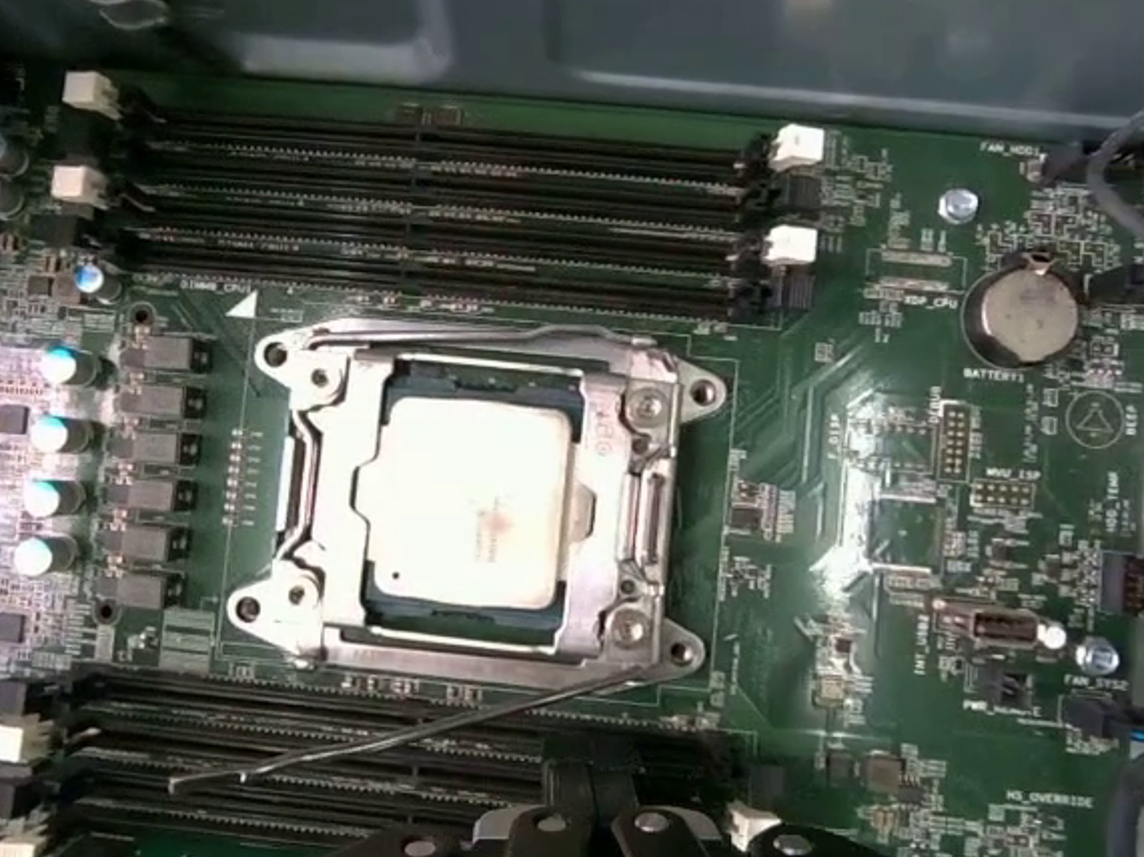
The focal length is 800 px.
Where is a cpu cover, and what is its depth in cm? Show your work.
Position in the image: (644, 519)
Endpoints: (286, 486), (670, 518)
Size in pixels = sqrt((670 - 286)**2 + (518 - 486)**2) = 385 px
Actual size ~ 8.1 cm
Distance from the camera = focal length * actual size / size in pixels = 800 * 8.1 / 385 = 16.8 cm
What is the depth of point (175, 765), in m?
0.169
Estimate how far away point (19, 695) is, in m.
0.154
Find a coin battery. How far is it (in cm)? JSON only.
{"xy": [1024, 311], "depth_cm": 16.5}
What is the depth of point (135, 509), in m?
0.172
